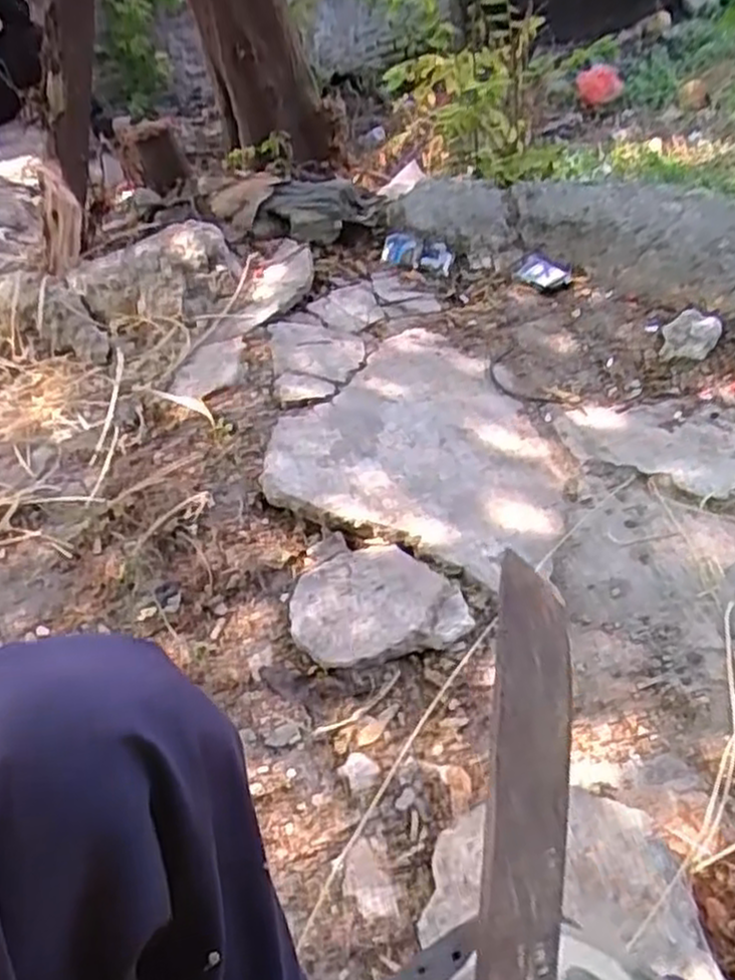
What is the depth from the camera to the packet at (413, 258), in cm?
167.7
